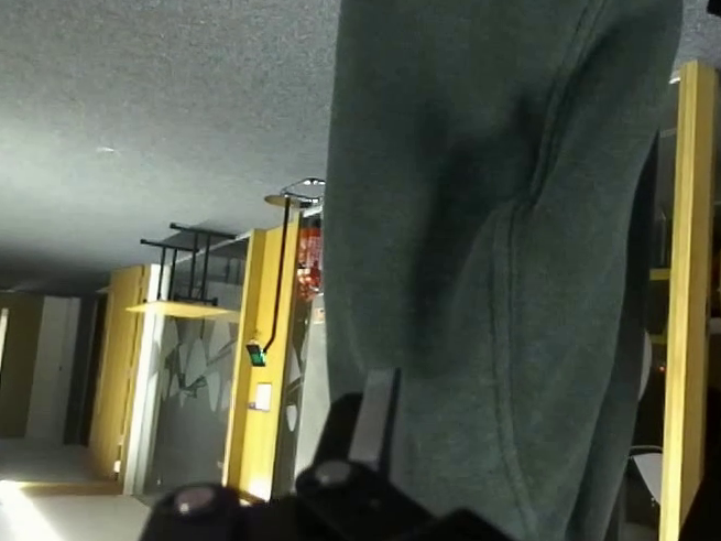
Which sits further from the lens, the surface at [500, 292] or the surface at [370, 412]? The surface at [500, 292].
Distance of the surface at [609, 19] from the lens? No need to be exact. About 21 cm.
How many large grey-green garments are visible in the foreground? One
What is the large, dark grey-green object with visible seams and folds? It is a piece of fabric clothing.
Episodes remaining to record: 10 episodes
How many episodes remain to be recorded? 10 episodes
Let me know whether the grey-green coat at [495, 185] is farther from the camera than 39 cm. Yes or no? No.
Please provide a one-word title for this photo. Sideways
